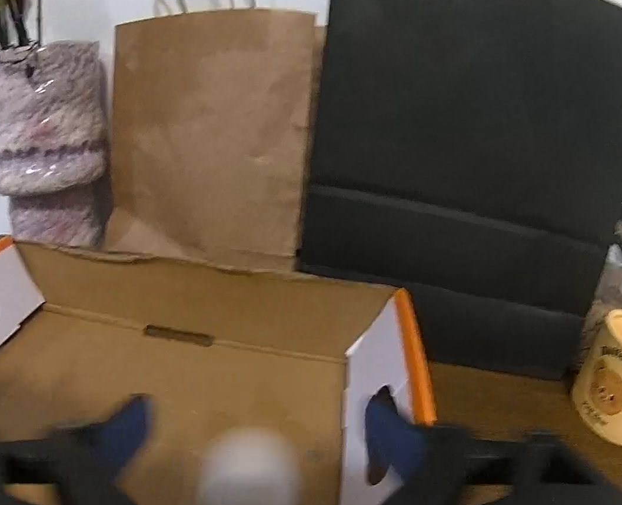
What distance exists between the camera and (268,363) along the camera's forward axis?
0.32 m

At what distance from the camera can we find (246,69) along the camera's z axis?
0.35 metres

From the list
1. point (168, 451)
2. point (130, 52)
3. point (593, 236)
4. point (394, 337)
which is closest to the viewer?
point (168, 451)

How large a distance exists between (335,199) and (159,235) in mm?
186

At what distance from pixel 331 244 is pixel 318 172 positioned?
0.06m

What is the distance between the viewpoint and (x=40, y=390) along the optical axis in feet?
0.83

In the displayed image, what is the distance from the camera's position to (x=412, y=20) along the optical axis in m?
0.28

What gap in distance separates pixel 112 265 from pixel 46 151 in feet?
0.46

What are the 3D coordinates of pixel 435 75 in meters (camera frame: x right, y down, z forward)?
(0.091, -0.128, 0.289)

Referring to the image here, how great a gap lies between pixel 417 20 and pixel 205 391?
0.30 metres

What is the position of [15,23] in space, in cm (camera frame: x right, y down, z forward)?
(-27.7, -23.7, 31.3)

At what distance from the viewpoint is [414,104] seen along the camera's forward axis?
11.74 inches

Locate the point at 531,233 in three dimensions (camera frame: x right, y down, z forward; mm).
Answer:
(172, -19, 310)

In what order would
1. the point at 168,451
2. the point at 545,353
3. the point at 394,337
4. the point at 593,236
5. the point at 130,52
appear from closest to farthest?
the point at 168,451 → the point at 394,337 → the point at 593,236 → the point at 545,353 → the point at 130,52

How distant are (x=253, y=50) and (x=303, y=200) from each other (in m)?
0.14

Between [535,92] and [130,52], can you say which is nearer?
[535,92]

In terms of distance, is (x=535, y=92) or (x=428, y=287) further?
(x=428, y=287)

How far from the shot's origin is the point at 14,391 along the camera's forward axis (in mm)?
244

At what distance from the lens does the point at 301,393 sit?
11.62 inches

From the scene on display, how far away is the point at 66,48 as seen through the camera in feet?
1.07

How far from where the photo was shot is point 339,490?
221 mm

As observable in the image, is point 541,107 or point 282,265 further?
point 282,265

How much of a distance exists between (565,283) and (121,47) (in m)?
0.46
